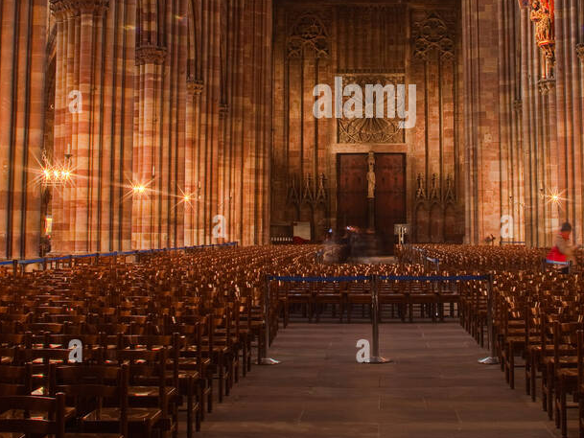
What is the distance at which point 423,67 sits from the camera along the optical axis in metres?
46.9

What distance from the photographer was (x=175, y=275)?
43.9 feet

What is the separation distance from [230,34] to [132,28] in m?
19.4

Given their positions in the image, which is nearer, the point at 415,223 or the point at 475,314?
the point at 475,314

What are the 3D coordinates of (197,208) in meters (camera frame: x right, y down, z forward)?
(-3.82, -0.47, 34.95)

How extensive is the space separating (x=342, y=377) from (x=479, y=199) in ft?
115

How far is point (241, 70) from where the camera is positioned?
4417 cm

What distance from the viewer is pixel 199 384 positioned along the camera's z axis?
260 inches

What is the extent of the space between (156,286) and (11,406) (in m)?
6.82

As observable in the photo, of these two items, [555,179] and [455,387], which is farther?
[555,179]

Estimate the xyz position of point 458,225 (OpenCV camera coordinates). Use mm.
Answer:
(9219, 360, 46232)

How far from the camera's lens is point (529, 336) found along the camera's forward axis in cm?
775

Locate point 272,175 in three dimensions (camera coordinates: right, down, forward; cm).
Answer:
(-103, -245, 4748)

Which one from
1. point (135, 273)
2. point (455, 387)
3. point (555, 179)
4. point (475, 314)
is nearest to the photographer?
point (455, 387)

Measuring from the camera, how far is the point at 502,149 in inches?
1657

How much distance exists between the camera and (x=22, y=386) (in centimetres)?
470

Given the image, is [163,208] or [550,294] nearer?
[550,294]

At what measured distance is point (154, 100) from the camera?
29504 millimetres

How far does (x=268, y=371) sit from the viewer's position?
942 centimetres

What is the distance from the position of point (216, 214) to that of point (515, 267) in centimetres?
2290

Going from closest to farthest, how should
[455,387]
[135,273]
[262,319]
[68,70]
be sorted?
[455,387] → [262,319] → [135,273] → [68,70]

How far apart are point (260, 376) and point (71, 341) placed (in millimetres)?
3360

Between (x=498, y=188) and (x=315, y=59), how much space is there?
1293cm
